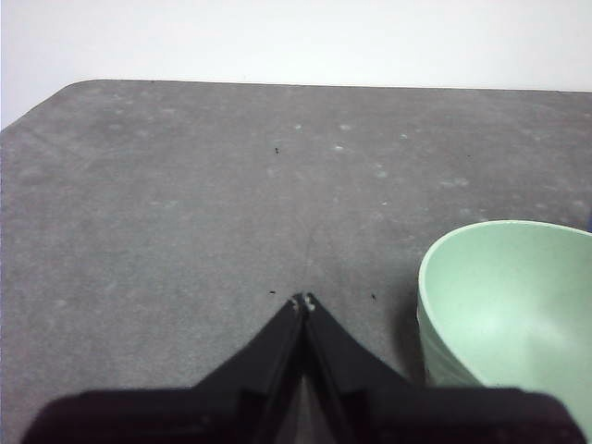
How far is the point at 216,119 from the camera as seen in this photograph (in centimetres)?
59.6

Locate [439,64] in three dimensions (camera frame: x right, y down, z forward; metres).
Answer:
(0.243, -0.282, 0.750)

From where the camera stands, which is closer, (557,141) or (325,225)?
(325,225)

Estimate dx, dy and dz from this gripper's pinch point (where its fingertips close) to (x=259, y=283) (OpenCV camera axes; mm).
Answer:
(-34, 16, 193)

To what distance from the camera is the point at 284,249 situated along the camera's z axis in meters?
0.352

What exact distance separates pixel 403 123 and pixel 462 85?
242 millimetres

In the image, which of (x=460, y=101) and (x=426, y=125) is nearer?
(x=426, y=125)

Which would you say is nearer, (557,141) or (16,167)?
(16,167)

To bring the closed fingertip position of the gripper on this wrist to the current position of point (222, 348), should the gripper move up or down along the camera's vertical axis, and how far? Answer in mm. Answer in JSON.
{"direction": "down", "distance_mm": 49}

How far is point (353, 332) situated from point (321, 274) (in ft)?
0.199

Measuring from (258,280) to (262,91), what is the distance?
0.487 metres

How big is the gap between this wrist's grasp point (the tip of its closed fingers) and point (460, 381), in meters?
0.092

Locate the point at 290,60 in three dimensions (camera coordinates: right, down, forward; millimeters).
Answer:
(-21, -283, 735)

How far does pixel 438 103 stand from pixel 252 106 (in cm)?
30.6

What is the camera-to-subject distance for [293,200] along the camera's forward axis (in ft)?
1.372

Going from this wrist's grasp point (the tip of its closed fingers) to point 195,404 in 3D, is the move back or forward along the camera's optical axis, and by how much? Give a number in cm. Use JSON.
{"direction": "back", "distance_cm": 6.8}

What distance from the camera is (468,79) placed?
76.8 cm

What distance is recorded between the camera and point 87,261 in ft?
1.082

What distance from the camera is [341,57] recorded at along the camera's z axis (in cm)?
73.7

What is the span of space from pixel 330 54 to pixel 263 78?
0.411 ft

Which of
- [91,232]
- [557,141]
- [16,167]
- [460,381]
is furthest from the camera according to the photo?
[557,141]

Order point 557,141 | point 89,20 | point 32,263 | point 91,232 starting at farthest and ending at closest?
point 89,20, point 557,141, point 91,232, point 32,263

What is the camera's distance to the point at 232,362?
0.291 feet

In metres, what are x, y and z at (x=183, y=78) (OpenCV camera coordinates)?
(-0.210, -0.254, 0.741)

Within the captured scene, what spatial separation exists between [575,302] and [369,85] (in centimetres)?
58.8

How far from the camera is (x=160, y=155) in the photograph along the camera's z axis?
0.492m

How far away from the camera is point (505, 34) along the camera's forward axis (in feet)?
2.383
